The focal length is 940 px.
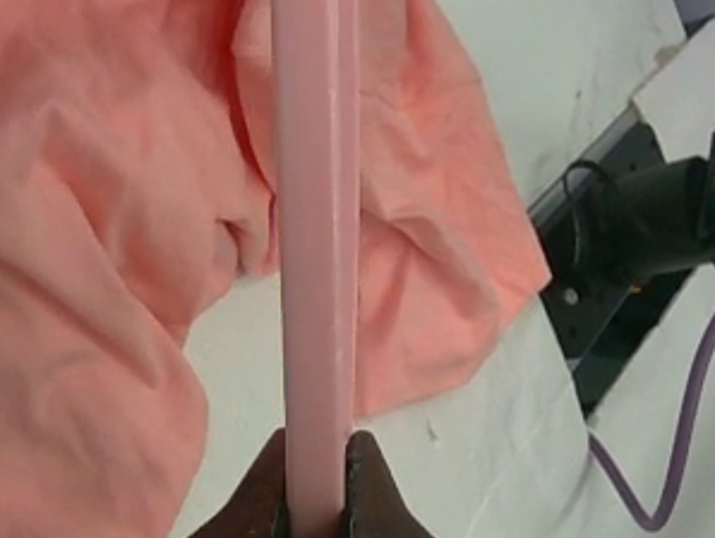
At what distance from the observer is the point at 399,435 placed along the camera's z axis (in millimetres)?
409

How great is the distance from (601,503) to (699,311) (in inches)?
8.24

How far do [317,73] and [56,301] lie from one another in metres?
0.192

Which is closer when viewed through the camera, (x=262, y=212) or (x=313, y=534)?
(x=313, y=534)

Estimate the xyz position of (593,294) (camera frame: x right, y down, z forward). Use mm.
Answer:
(136, 15, 536)

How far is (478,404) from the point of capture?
45.4cm

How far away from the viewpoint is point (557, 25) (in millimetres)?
595

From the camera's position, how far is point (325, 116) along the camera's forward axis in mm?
103

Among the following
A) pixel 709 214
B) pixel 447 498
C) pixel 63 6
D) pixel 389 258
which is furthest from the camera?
pixel 709 214

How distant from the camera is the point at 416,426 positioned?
417mm

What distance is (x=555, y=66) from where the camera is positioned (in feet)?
1.914

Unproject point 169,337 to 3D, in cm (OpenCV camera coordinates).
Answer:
(-6.0, 2.2, 30.0)

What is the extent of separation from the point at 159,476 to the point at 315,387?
8.16 inches

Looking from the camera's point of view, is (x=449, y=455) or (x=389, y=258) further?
(x=449, y=455)

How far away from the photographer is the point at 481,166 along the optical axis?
1.468 ft

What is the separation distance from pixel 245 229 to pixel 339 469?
224 millimetres

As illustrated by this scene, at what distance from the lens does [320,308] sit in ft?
0.349
